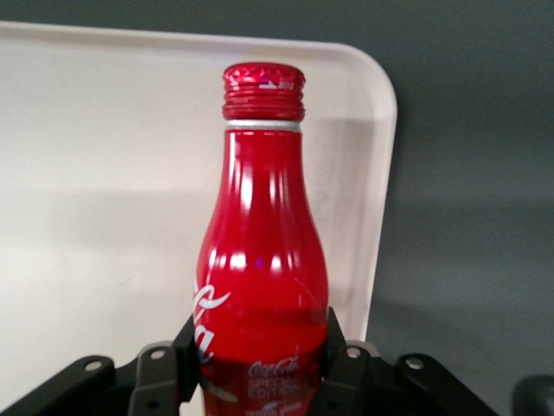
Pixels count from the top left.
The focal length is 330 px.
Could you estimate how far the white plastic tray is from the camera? 20 centimeters
